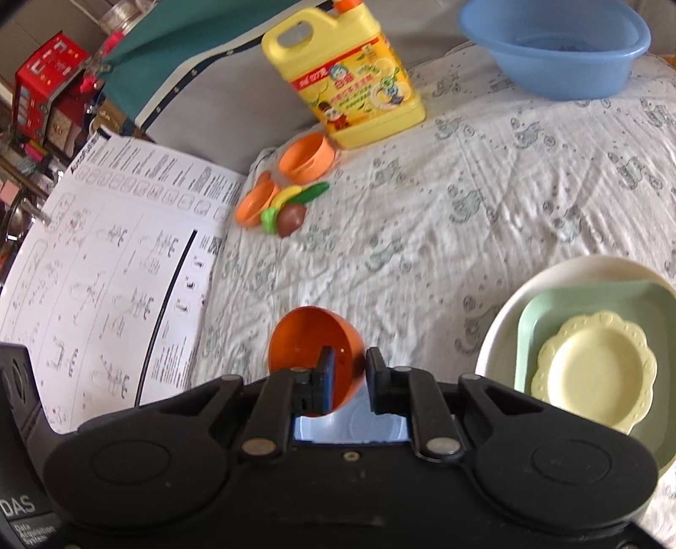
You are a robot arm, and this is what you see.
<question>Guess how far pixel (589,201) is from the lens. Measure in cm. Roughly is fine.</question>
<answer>23 cm.</answer>
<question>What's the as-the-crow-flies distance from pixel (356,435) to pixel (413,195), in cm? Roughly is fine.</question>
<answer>26 cm.</answer>
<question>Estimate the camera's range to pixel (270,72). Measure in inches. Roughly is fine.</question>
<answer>19 in.</answer>
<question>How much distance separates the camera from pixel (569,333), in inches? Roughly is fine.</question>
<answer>7 in.</answer>
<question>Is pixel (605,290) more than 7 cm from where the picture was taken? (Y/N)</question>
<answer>Y.</answer>
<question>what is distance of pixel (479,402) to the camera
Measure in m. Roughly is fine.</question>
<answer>0.07 m.</answer>
